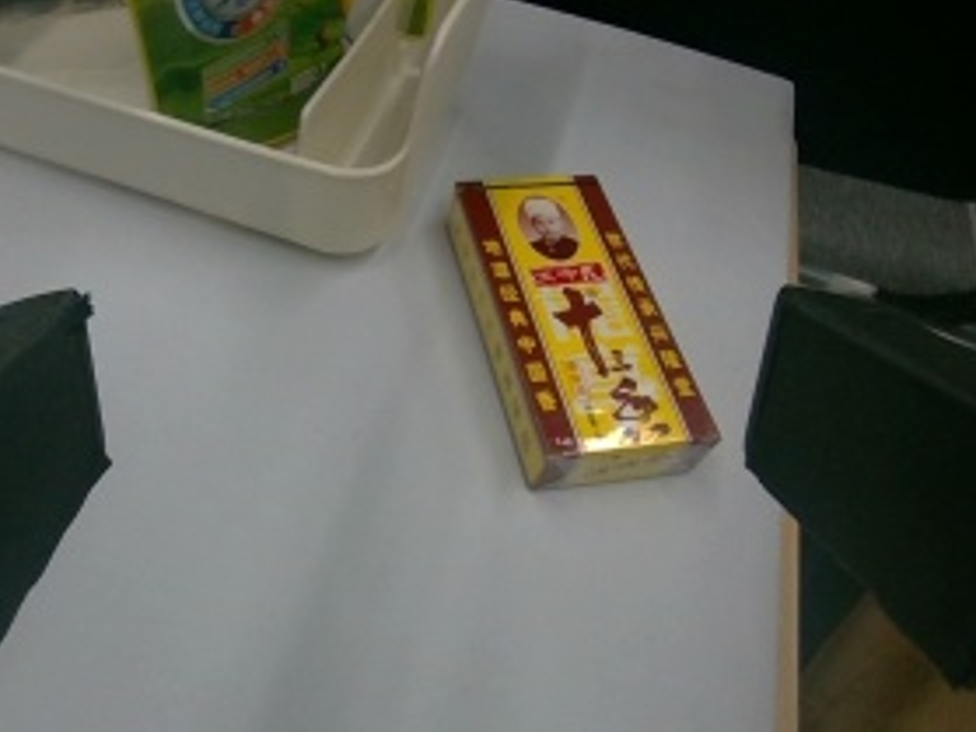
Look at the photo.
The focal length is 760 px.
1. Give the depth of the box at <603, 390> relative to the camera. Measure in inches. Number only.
9.6
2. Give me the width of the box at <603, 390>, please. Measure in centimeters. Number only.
6.3
